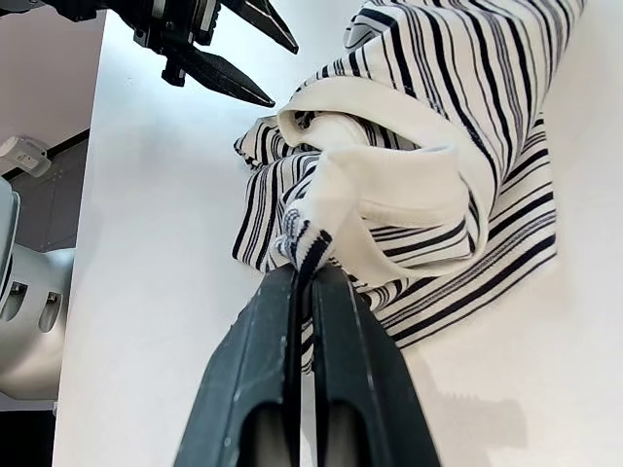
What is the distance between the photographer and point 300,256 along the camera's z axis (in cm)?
7.9

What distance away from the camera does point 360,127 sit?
145 millimetres

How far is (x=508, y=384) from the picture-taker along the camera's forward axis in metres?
0.130

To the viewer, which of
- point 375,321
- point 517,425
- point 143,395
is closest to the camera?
point 375,321

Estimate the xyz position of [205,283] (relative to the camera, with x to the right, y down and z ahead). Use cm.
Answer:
(-7.2, 2.3, 20.3)

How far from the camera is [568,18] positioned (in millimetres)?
157

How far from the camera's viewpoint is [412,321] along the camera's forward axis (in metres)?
0.140

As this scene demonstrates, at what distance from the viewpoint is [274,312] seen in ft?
0.223

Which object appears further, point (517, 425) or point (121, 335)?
point (121, 335)

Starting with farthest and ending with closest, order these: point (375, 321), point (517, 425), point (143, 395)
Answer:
point (143, 395) > point (517, 425) > point (375, 321)

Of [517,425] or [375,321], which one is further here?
[517,425]

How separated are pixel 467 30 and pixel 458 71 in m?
0.022

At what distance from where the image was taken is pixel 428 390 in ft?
0.451

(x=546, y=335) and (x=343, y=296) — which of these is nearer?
(x=343, y=296)

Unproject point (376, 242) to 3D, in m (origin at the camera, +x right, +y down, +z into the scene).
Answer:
(0.025, -0.003, 0.112)

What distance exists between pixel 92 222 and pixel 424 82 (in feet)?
0.958

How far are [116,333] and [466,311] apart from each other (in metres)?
0.230

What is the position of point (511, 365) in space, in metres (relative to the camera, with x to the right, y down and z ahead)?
(0.090, 0.052, 0.132)

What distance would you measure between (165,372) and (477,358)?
0.586ft

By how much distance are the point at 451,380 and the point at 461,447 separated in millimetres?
26

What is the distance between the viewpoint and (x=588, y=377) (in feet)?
0.401

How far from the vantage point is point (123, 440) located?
17.9cm

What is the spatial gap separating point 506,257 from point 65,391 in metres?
0.293
